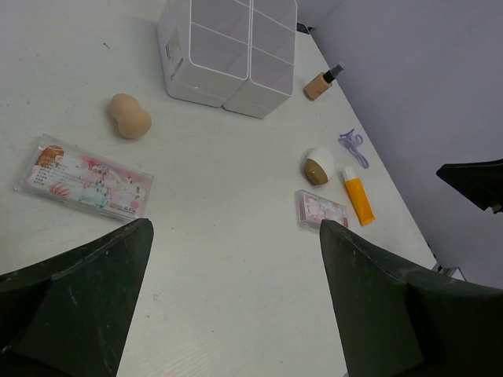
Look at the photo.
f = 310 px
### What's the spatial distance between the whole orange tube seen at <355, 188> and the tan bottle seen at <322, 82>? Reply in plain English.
In the real scene, the whole orange tube seen at <355, 188> and the tan bottle seen at <322, 82> are separated by 23.1 centimetres, point to point.

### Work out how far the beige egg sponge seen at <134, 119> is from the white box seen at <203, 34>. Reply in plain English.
The actual distance between the beige egg sponge seen at <134, 119> and the white box seen at <203, 34> is close to 15.3 centimetres.

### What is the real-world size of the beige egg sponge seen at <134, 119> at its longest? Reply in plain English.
A ruler laid along the beige egg sponge seen at <134, 119> would read about 5.5 centimetres.

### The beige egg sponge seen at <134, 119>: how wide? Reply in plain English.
In reality, the beige egg sponge seen at <134, 119> is 3.1 centimetres wide.

